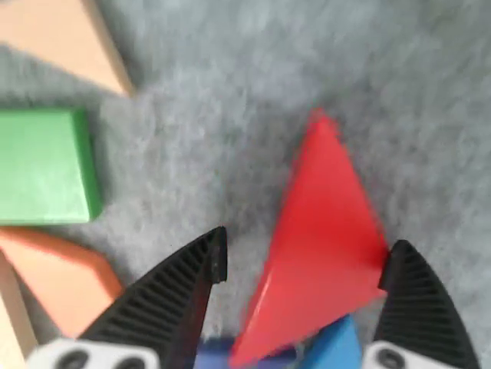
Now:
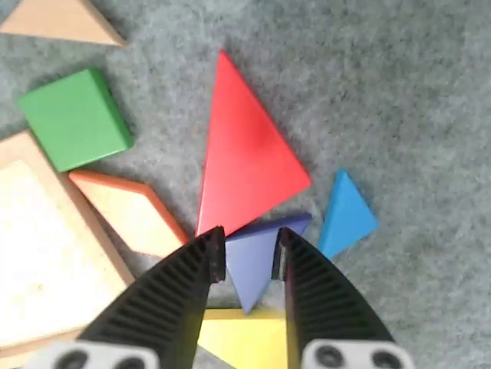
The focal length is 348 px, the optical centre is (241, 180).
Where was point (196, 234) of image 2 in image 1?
hidden
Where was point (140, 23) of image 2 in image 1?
[163, 75]
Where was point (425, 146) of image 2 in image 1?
hidden
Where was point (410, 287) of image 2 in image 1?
out of view
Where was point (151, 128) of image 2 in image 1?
[131, 198]
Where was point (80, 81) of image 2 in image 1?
[57, 117]
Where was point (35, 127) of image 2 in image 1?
out of view
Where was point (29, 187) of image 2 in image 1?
out of view
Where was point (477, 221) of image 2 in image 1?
out of view
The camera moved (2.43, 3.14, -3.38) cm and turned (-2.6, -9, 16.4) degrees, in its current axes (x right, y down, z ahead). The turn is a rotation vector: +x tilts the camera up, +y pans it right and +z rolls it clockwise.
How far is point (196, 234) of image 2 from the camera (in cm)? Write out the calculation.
In image 1: hidden, so can't triangulate
Estimated depth ≈ 17.6 cm
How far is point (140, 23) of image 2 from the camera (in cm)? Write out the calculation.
In image 1: (163, 75)
Lens distortion: small
Corrected for the turn = (163, 75) rotated by (2.6, 9, -16.4) degrees = (190, 79)
Parallax in y = 79 - 23 = 56 px
Pixels from centre = 79 - 180 = -101 px
Depth = (focal length * move down - pixels from centre * move ahead) / parallax = (348 * 3.14 - (-101) * (-3.38)) / 56 = (1092.72 - 341.38) / 56 = 751.34 / 56 = 13.4 cm
